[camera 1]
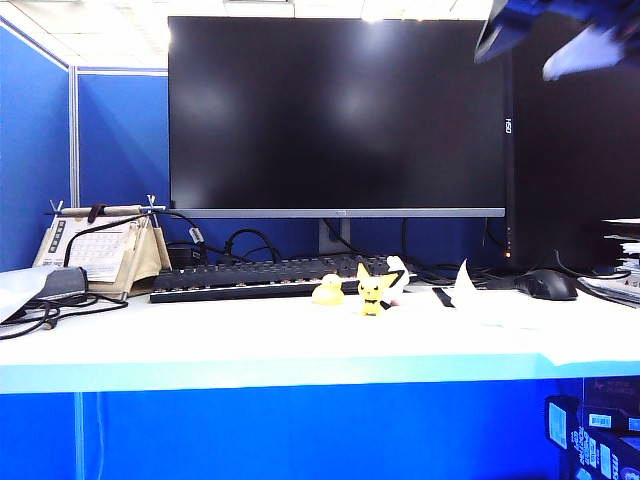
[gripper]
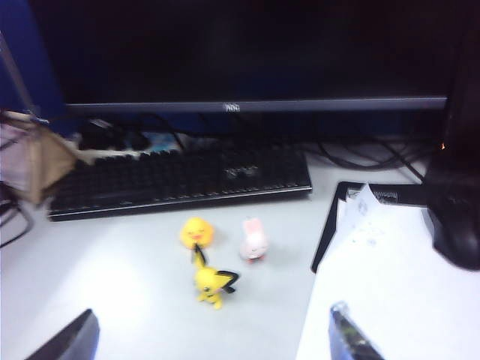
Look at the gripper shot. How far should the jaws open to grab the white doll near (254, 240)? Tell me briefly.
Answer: Approximately 0.029 m.
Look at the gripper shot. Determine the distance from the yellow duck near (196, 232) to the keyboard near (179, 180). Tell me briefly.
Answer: Around 0.125 m.
